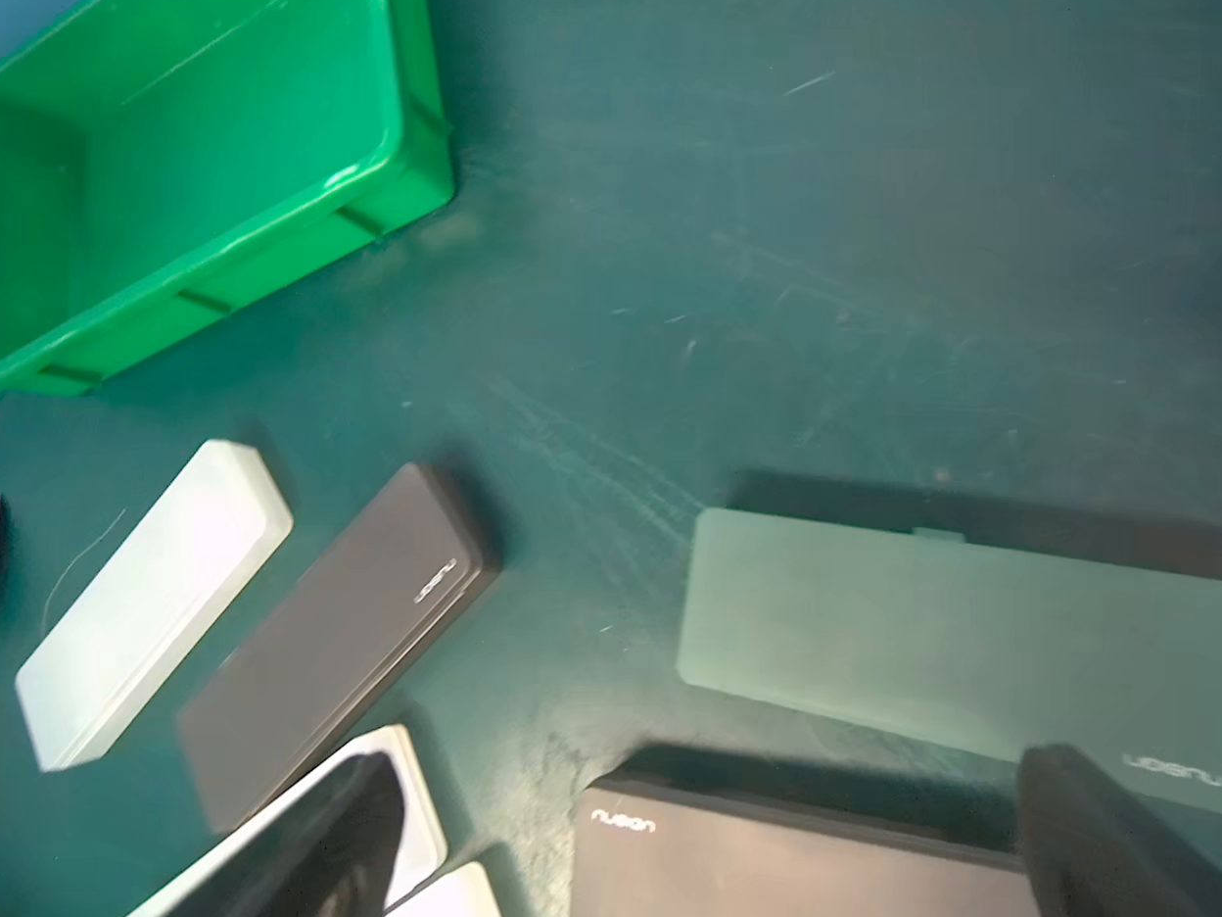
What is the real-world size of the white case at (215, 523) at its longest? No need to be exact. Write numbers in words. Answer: two hundred eleven millimetres
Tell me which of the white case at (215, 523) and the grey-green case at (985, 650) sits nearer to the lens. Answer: the grey-green case
